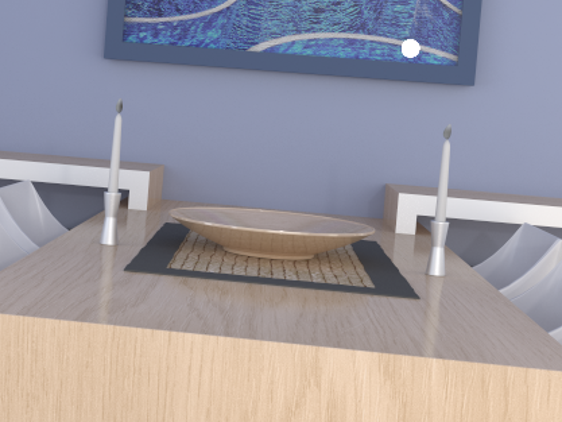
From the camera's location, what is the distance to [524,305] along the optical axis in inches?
120

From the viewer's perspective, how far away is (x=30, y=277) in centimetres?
223

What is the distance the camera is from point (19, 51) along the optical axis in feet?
13.6

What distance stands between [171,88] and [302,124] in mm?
470

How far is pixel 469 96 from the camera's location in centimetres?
415

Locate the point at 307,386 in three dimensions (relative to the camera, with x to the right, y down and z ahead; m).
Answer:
(0.04, 0.27, 1.86)

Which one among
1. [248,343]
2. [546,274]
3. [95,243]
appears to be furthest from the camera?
[546,274]

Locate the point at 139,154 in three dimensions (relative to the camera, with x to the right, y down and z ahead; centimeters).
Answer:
(-49, -20, 417)

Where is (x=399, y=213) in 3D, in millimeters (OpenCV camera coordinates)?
(356, 6, 3721)

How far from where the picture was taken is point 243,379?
186 cm

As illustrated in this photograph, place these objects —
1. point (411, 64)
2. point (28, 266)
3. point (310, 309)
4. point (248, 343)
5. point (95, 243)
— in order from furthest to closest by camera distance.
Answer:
1. point (411, 64)
2. point (95, 243)
3. point (28, 266)
4. point (310, 309)
5. point (248, 343)

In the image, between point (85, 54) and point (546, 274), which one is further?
point (85, 54)

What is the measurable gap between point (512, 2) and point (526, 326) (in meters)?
2.14

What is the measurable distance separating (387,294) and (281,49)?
1800 millimetres

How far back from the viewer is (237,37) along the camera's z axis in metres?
4.06

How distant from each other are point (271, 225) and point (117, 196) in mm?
467

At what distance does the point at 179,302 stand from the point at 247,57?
207cm

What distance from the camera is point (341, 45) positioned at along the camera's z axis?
13.3ft

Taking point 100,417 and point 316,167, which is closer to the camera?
point 100,417

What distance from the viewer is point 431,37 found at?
4061 millimetres

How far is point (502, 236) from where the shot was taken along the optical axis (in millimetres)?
4188

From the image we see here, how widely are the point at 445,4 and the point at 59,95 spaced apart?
135 cm

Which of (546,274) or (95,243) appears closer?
(95,243)
